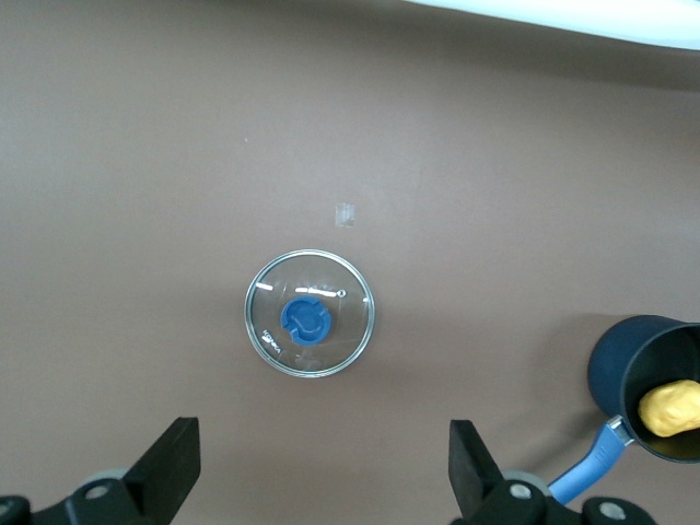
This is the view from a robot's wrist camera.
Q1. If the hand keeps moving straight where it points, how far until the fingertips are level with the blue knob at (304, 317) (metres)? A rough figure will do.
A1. 0.35 metres

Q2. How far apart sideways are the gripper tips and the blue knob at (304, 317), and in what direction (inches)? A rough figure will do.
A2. left by 2 inches

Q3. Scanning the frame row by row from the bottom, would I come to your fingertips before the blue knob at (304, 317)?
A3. yes

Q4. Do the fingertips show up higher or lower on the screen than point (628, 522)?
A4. higher

